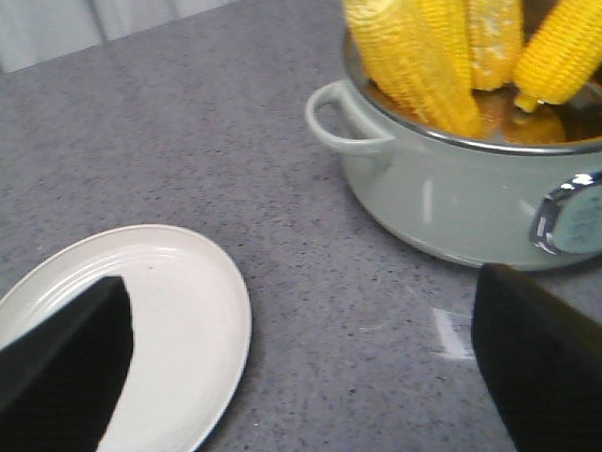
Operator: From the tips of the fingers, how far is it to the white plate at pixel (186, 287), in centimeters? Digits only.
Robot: 30.0
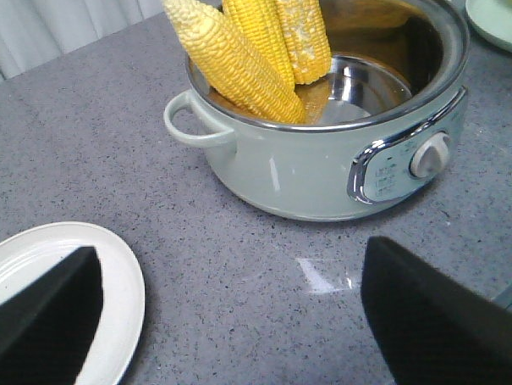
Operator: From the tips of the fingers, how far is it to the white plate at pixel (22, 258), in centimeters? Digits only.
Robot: 35.5
